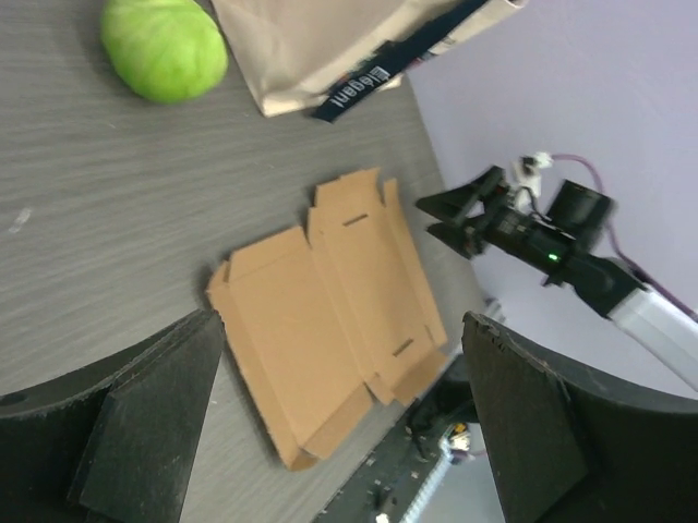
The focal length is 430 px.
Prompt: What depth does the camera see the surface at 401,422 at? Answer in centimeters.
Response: About 59.1 centimeters

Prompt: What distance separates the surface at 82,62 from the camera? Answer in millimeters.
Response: About 360 millimeters

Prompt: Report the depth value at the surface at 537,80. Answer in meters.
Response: About 0.713 meters

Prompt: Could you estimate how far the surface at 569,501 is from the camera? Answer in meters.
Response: About 0.078 meters

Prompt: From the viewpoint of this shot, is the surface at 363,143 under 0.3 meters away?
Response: No

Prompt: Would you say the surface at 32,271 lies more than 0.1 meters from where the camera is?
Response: Yes

